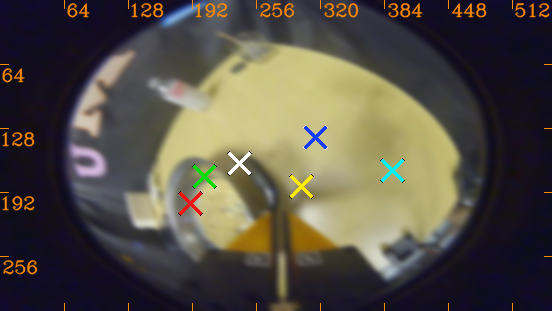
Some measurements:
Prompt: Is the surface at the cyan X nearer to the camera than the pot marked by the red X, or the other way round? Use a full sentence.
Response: Of the pot marked by the red X and the surface at the cyan X, the lower depth value goes to the surface at the cyan X.

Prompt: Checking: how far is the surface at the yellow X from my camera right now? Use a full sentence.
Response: Judging by eye, the surface at the yellow X is 188 millimeters from the camera.

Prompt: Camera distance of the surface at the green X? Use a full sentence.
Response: The camera is separated from the surface at the green X by 253 millimeters.

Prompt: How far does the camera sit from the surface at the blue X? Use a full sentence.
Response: Measured from the camera, the surface at the blue X is 190 millimeters away.

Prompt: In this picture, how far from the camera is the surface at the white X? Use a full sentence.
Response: In this image, the depth of the surface at the white X is roughly 146 millimeters.

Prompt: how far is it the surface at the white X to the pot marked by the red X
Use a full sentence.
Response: Measured point to point, the surface at the white X and the pot marked by the red X are 229 millimeters apart.

